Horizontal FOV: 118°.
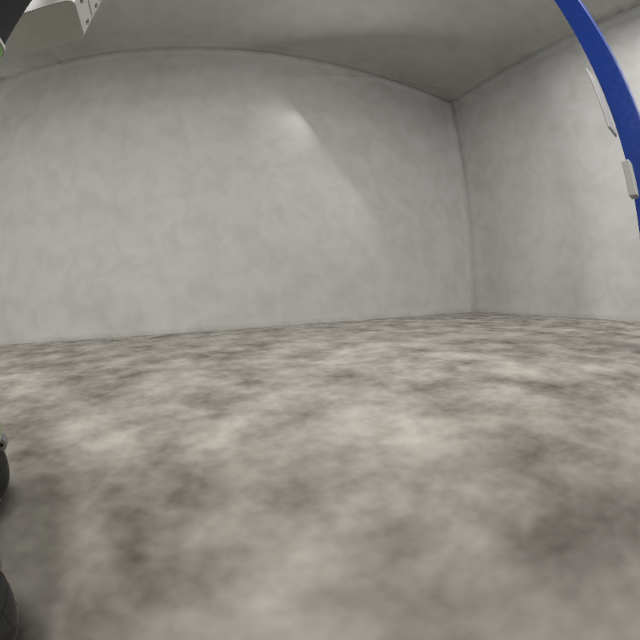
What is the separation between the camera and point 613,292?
2.907 meters

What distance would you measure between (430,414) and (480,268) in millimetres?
5358

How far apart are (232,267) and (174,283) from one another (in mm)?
799

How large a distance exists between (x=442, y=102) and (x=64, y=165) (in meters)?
7.050

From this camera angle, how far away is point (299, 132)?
4.139m

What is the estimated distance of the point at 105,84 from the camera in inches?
116.32

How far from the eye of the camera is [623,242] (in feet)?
8.723

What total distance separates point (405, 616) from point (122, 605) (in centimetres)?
36.7

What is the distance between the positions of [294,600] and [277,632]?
0.058 metres

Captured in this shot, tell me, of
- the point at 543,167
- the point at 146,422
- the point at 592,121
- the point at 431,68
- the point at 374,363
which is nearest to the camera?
the point at 146,422

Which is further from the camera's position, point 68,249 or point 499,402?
point 68,249

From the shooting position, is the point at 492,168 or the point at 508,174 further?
the point at 492,168

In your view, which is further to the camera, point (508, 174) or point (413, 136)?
point (413, 136)

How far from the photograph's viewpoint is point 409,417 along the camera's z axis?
908 mm

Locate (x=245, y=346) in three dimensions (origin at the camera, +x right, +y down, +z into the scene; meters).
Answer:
(-0.609, 0.216, 2.482)

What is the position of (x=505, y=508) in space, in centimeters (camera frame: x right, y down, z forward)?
(33.4, 33.9, 41.7)

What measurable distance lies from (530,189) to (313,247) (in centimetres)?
377.7

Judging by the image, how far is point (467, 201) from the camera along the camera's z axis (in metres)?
5.421

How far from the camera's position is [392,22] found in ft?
10.096

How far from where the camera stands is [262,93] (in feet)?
12.716

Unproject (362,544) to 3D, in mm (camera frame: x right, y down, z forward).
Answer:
(67, 352, 396)

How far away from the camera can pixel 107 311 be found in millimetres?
3374

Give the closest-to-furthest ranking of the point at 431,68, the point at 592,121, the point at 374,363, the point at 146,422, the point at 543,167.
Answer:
the point at 146,422 → the point at 374,363 → the point at 592,121 → the point at 543,167 → the point at 431,68
